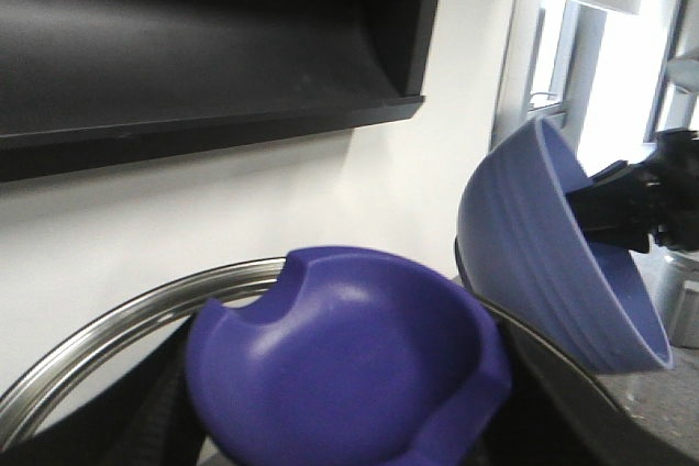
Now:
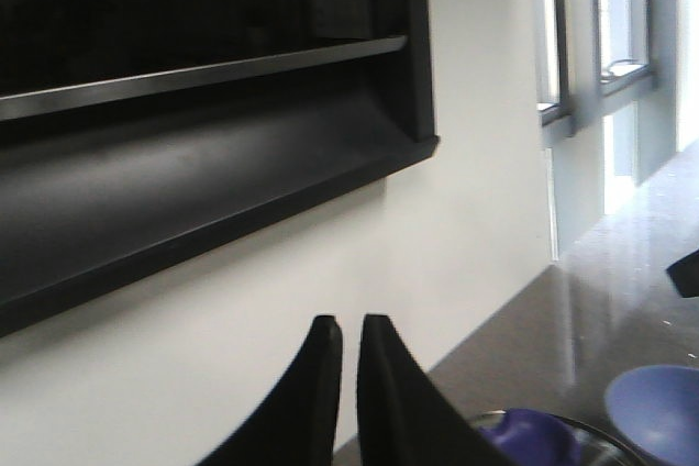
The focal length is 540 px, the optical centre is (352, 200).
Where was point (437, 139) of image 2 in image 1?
[423, 99]
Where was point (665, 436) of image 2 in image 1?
hidden
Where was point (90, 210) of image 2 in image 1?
[16, 60]
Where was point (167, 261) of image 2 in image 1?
[111, 154]
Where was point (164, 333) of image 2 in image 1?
[76, 258]
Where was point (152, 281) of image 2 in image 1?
[72, 188]
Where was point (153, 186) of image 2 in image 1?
[105, 54]
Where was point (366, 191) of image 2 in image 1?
[330, 145]
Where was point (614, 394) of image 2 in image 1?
hidden
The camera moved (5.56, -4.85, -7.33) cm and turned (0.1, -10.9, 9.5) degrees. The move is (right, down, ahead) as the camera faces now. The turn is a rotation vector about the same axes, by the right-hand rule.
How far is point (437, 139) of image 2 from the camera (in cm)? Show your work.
In image 1: (423, 99)
Lens distortion: small
With the camera's turn undone = (423, 99) rotated by (-0.1, 10.9, -9.5) degrees = (512, 76)
Disparity in x = 512 - 437 = 75 px
Pixels from centre = 512 - 352 = 160 px
Depth = (focal length * move right - pixels from centre * move ahead) / disparity = (540 * 5.56 - 160 * (-7.33)) / 75 = (3002.4 - (-1172.8)) / 75 = 4175.2 / 75 = 55.7 cm
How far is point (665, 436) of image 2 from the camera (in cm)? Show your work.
In image 1: hidden, so can't triangulate
Estimated depth ~ 53.9 cm
